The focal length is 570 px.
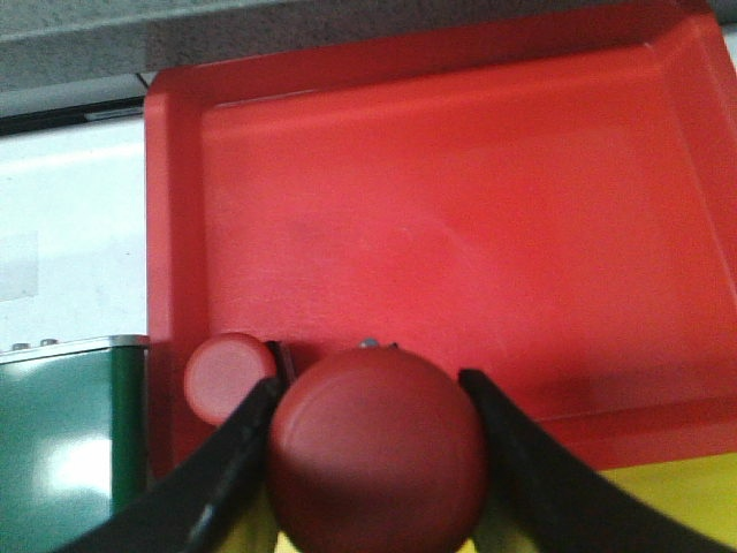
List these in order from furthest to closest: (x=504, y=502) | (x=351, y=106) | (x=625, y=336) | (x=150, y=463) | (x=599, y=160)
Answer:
(x=351, y=106), (x=599, y=160), (x=625, y=336), (x=150, y=463), (x=504, y=502)

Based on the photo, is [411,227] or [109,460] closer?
[109,460]

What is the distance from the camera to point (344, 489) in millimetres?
84

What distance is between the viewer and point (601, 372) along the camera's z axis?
30.0cm

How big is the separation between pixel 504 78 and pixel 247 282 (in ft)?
0.657

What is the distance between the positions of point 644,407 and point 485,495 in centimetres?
24.4

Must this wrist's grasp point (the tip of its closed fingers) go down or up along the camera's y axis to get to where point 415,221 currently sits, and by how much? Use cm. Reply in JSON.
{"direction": "up", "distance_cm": 5.6}

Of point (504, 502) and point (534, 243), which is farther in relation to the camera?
point (534, 243)

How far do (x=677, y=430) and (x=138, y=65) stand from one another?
0.325 m

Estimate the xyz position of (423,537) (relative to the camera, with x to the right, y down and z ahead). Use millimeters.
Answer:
(8, 39, 82)

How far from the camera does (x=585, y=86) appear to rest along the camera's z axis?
34.6 cm

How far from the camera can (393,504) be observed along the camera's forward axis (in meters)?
0.083

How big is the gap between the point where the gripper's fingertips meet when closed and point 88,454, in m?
0.180

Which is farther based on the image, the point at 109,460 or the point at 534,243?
the point at 534,243

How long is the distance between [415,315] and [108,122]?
0.232m

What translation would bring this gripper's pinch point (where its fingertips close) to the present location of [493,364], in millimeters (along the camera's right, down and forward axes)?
(66, 23, 189)

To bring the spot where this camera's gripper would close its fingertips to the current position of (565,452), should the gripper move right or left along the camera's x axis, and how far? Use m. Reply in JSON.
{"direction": "right", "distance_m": 0.026}

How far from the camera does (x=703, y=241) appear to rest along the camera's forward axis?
12.40 inches

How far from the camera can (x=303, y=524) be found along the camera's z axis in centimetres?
8.4

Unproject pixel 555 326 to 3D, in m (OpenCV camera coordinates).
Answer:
(0.103, 0.034, 0.308)

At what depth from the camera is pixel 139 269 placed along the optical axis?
1.103ft

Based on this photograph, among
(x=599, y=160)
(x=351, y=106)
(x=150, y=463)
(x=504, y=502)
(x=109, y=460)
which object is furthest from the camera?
(x=351, y=106)

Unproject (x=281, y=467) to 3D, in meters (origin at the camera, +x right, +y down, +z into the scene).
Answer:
(-0.013, 0.031, 0.087)

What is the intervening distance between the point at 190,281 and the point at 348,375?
0.244 metres

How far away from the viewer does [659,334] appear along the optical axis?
303mm

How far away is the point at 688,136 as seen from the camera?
1.079ft

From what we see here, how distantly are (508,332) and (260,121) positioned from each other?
19.7 cm
